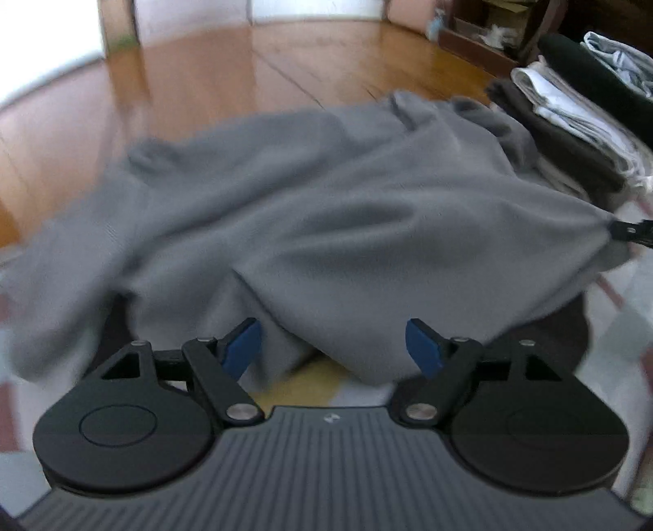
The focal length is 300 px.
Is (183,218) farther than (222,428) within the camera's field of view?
Yes

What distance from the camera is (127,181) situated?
0.277 metres

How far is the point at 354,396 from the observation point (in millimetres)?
189

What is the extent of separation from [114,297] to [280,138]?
257 millimetres

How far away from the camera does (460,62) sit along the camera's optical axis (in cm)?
77.9

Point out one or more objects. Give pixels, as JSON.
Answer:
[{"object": "grey garment", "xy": [310, 213]}]

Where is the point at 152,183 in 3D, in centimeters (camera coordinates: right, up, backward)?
(-20.4, 8.2, -28.5)

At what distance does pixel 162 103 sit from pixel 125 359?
20.67 inches

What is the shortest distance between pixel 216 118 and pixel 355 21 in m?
1.088

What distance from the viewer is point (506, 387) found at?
62 mm

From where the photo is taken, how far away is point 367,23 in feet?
3.412

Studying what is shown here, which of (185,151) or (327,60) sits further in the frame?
(327,60)

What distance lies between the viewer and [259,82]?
0.488 metres

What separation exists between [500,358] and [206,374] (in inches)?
3.42

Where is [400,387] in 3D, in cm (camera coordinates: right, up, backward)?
(4.5, -9.1, -19.2)

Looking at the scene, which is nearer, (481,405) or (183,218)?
(481,405)

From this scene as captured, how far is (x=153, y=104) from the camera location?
423mm

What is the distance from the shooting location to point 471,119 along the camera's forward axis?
402mm
